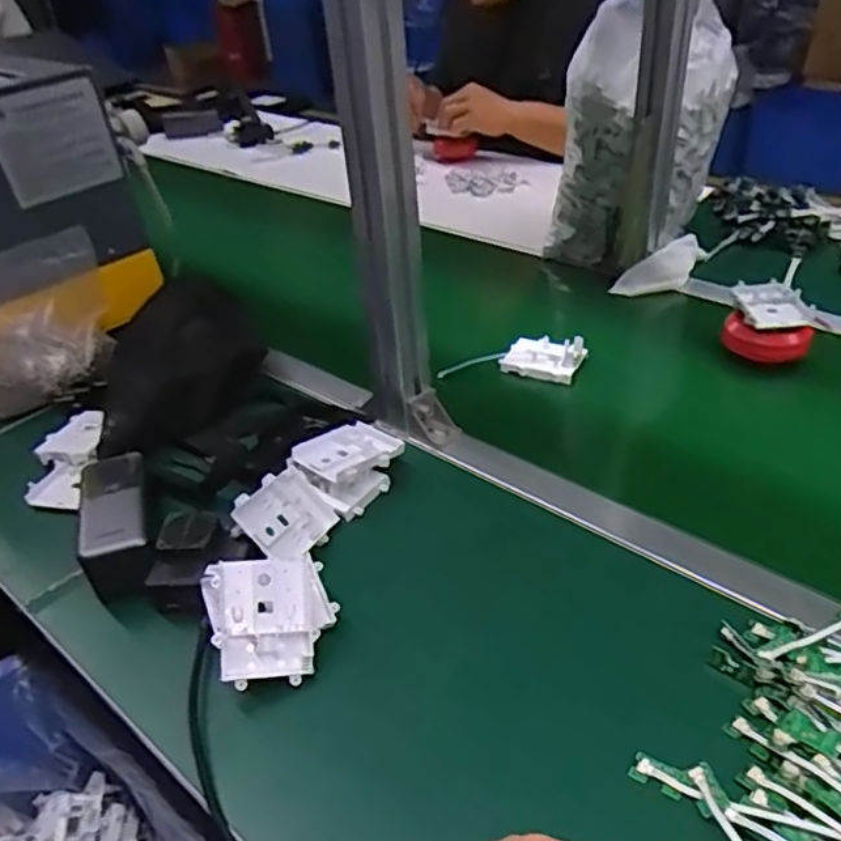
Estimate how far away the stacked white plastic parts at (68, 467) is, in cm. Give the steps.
Endpoints: (81, 411), (57, 511)
Actual size ≈ 10.0 cm
Apparent size = √((81 − 57)² + (511 − 411)²) = 103 px
Focal length ≈ 730 px
Depth = focal length × actual size ÷ apparent size = 730 × 10.0 ÷ 103 = 70.9 cm
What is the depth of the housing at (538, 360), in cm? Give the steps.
Endpoints: (498, 358), (586, 357)
Actual size ≈ 9.7 cm
Apparent size = √((586 − 498)² + (358 − 357)²) = 88 px
Depth = focal length × actual size ÷ apparent size = 730 × 9.7 ÷ 88 = 80.5 cm
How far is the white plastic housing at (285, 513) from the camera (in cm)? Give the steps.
Endpoints: (250, 539), (320, 490)
Actual size ≈ 6.8 cm
Apparent size = √((320 − 250)² + (539 − 490)²) = 85 px
Depth = focal length × actual size ÷ apparent size = 730 × 6.8 ÷ 85 = 58.4 cm
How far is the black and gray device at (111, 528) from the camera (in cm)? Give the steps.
Endpoints: (105, 458), (120, 600)
Actual size ≈ 11.9 cm
Apparent size = √((120 − 105)² + (600 − 458)²) = 143 px
Depth = focal length × actual size ÷ apparent size = 730 × 11.9 ÷ 143 = 60.7 cm
